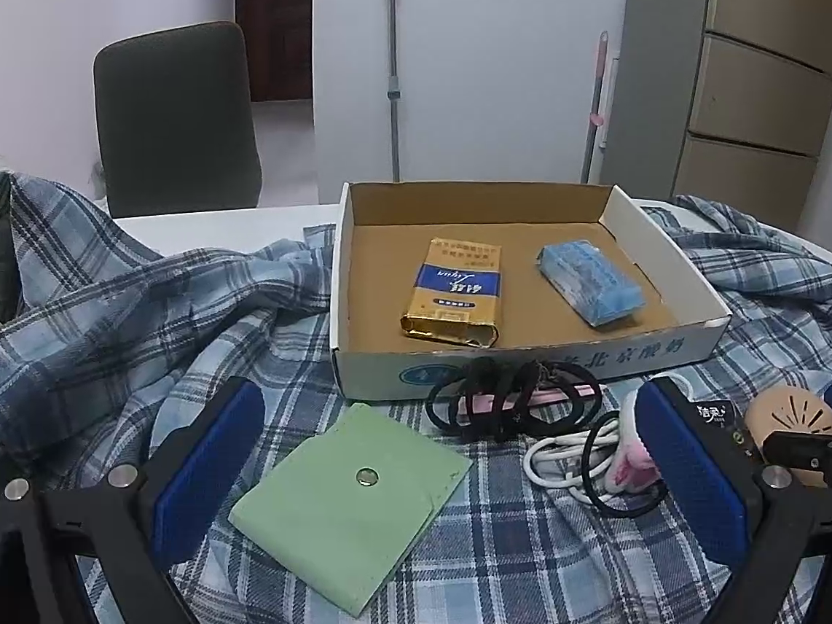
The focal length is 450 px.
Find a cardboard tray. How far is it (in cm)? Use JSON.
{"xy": [387, 223], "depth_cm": 37.4}
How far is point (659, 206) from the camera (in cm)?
48.6
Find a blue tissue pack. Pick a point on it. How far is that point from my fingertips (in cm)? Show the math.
Where the fingertips would meet: at (449, 367), depth: about 13.1 cm
Blue tissue pack: at (586, 279), depth: about 29.7 cm
Ahead = object depth - fingertip depth = 29.7 - 13.1 = 16.6 cm
Right of the fingertips: about 9.3 cm
Down from the fingertips: about -1.5 cm
Total distance = sqrt(ahead^2 + right^2 + down^2) = sqrt(16.6^2 + 9.3^2 + (-1.5)^2) = 19.1 cm
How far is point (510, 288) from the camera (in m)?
0.319
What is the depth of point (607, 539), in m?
0.157
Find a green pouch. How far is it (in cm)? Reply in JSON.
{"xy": [339, 512], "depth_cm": 16.1}
